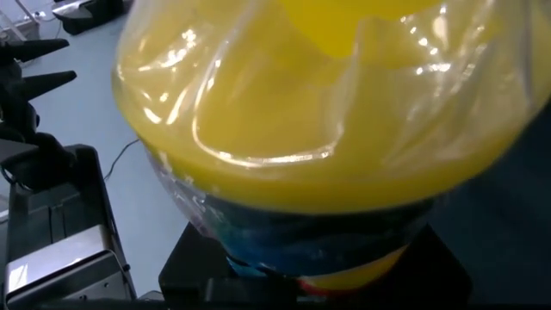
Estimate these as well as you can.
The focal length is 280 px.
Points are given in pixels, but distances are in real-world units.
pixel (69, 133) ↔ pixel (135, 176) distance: 0.58 meters
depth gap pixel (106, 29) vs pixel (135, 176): 0.65 meters
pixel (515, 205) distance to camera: 0.25 meters
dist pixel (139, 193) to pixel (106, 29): 1.45 meters
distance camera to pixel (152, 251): 1.23 meters
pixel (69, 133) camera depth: 1.66 meters
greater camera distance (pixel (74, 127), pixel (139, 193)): pixel (74, 127)
